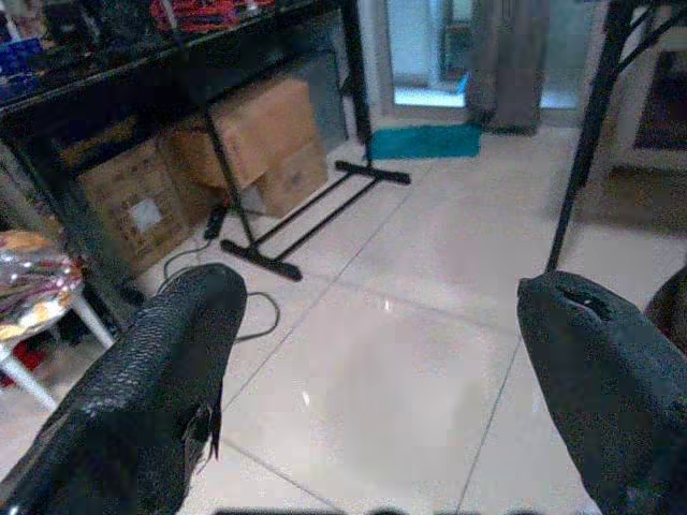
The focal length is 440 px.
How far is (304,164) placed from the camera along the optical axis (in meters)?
1.446

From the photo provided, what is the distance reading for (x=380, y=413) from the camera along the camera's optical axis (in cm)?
87.8

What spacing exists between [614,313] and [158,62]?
3.568ft

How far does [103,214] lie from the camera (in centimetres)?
115.6

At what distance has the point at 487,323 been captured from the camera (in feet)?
3.275

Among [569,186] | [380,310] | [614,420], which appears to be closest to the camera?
[614,420]

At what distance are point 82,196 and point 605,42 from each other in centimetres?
118.9

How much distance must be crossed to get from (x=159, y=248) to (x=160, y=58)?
1.924ft

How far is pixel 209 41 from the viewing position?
0.992 m

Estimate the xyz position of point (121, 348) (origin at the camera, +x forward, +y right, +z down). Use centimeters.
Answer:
(6.5, -3.4, 1.3)

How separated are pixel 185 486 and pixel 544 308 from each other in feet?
0.237

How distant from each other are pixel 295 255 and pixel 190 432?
1226mm

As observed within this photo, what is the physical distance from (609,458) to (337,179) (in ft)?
5.018

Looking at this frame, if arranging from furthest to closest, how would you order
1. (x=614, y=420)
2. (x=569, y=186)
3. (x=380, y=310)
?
(x=380, y=310), (x=569, y=186), (x=614, y=420)

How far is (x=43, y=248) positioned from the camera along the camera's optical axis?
927mm

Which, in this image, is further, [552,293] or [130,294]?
[130,294]

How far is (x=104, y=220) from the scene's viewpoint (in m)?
1.163

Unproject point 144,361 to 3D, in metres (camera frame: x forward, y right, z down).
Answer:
(0.062, -0.029, 0.015)

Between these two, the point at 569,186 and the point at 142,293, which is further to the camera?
the point at 142,293

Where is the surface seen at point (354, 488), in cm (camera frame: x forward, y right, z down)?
(77.9, 1.1, 41.0)

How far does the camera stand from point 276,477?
0.809 metres

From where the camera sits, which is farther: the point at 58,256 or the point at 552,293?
the point at 58,256

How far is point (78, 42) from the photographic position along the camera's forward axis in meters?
1.075
